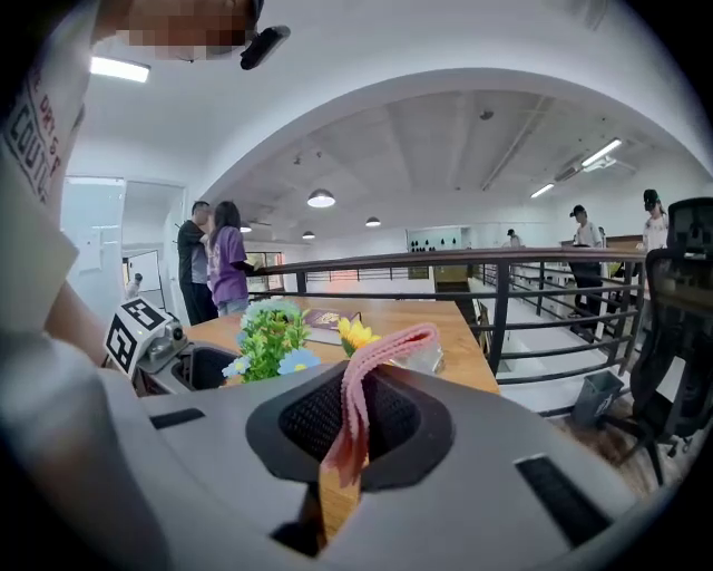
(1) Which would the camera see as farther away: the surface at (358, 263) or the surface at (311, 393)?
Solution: surface at (358, 263)
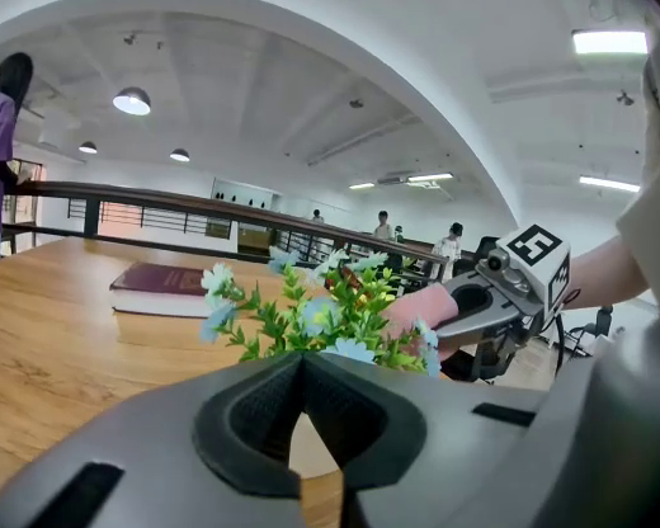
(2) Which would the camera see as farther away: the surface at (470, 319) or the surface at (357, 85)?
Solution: surface at (357, 85)
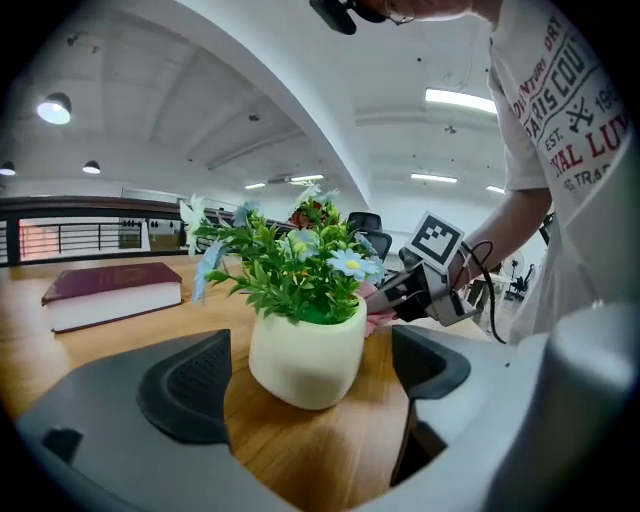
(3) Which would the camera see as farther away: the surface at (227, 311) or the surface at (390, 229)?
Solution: surface at (390, 229)
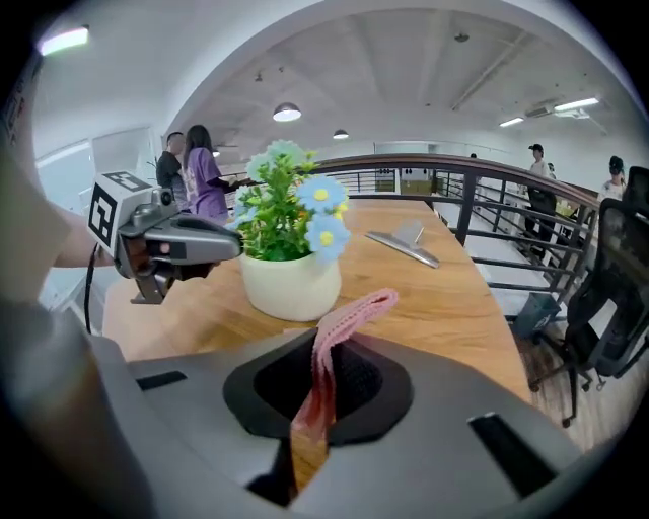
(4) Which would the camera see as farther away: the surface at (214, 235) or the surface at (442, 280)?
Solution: surface at (442, 280)
